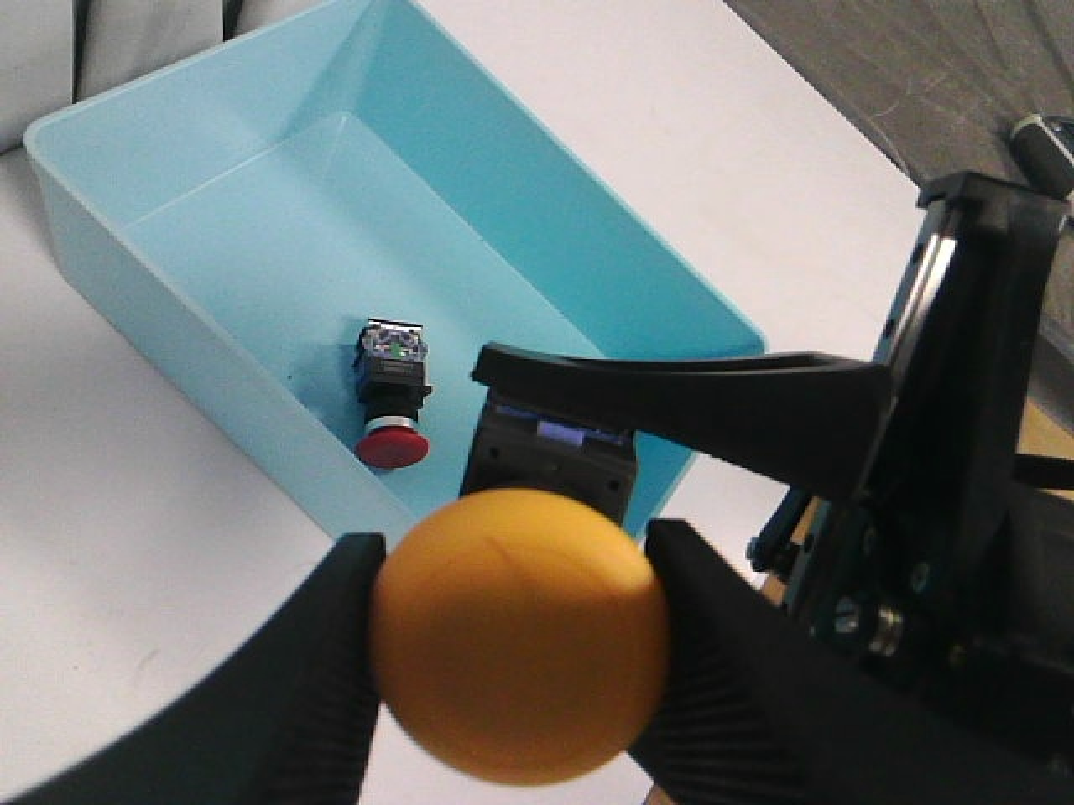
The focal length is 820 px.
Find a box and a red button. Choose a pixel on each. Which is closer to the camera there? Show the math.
Box: at (326, 171), depth ≈ 52.7 cm
Red button: at (390, 448), depth ≈ 43.2 cm
Depths: 43.2 < 52.7
Closer: red button
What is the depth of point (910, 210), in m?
0.82
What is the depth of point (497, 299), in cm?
54.0
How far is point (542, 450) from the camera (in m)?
0.15
